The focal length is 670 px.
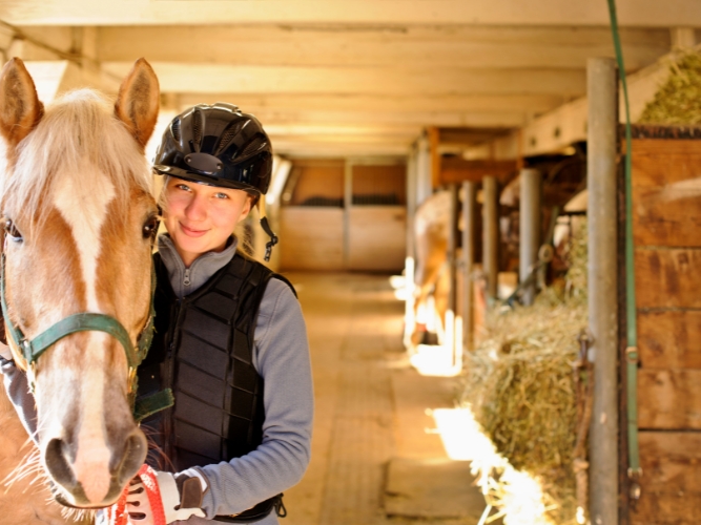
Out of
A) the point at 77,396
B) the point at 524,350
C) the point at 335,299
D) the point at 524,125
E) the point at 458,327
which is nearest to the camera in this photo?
the point at 77,396

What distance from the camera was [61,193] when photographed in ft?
3.28

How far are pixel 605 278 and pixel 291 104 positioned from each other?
15.7ft

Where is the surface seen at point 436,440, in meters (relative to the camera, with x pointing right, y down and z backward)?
(0.54, 1.11, -4.17)

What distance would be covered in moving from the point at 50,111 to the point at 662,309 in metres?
1.87

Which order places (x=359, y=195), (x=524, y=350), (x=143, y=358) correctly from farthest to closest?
(x=359, y=195) → (x=524, y=350) → (x=143, y=358)

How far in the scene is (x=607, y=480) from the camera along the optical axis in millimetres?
2158

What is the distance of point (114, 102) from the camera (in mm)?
1233

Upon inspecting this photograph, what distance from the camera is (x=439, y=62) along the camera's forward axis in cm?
388

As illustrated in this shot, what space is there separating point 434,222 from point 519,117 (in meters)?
1.48

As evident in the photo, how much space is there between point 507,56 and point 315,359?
367 cm

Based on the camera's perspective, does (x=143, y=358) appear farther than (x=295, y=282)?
No

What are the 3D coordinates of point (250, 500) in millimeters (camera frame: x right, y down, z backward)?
(-164, 391, -1099)

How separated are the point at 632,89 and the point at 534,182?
114 cm

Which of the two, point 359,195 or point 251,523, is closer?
point 251,523

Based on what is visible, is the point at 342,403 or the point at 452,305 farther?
the point at 452,305

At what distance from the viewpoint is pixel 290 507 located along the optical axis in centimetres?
318

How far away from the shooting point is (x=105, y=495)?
2.82ft

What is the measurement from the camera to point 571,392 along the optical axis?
2.35m

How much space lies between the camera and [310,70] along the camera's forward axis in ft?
15.4

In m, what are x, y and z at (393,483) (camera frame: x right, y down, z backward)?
(0.22, 1.13, -3.43)

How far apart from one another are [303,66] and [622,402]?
8.87 feet

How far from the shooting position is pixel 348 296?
11.6 metres
